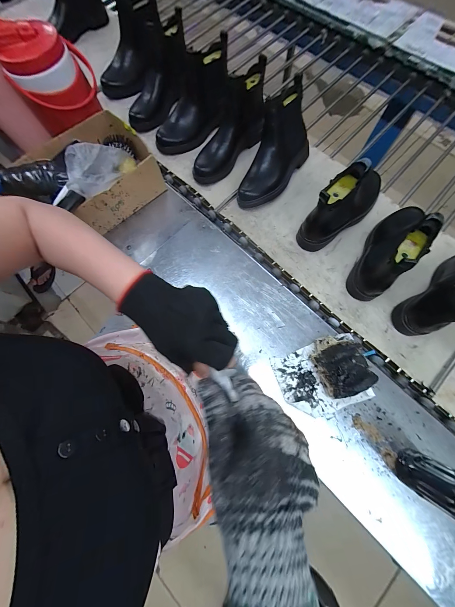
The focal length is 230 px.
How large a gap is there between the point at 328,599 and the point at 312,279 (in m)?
1.278

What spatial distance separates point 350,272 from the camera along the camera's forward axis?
533mm

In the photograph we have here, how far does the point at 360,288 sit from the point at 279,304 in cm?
17.5

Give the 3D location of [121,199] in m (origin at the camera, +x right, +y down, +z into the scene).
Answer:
(-0.238, -0.234, 0.514)

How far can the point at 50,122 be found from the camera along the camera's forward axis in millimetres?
556

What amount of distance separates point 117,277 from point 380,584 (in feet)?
4.781

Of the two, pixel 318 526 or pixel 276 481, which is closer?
pixel 276 481

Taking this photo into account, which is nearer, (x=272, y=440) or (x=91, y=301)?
(x=272, y=440)

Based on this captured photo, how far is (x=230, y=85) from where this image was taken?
0.512 m

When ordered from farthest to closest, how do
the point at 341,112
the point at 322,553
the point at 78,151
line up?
1. the point at 322,553
2. the point at 341,112
3. the point at 78,151

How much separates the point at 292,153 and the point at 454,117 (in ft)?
1.722

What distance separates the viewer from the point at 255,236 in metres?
0.584

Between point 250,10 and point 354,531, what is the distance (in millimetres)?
2072

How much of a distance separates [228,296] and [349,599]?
1.282 metres

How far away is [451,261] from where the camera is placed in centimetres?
50.0

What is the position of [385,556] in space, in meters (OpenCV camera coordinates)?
(0.619, 0.993, 0.918)

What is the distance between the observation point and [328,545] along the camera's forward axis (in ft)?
3.216

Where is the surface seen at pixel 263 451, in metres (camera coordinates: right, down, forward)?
(0.026, 0.108, 0.170)

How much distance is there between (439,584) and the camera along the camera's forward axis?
0.369 m

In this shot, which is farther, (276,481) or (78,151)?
(78,151)

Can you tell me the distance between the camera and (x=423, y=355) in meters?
0.485

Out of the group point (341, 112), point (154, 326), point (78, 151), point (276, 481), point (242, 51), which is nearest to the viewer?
point (276, 481)

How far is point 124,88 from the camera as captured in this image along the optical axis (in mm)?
706
